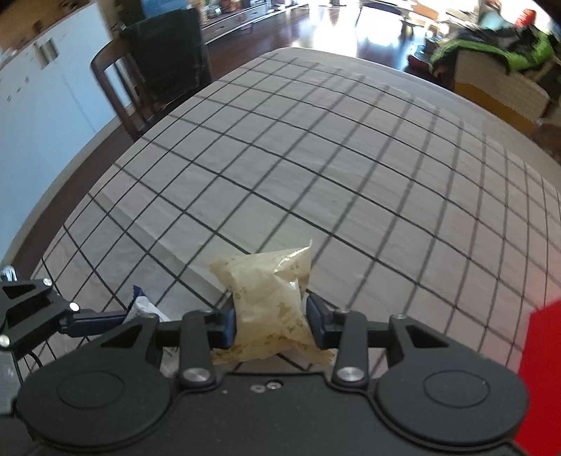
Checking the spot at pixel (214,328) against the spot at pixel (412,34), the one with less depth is the spot at pixel (214,328).
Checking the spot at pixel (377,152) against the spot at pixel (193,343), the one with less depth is the spot at pixel (193,343).
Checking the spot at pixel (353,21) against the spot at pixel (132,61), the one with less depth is the spot at pixel (132,61).
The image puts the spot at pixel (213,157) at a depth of 24.4 centimetres.
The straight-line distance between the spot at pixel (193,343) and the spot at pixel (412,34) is 385.9 centimetres.
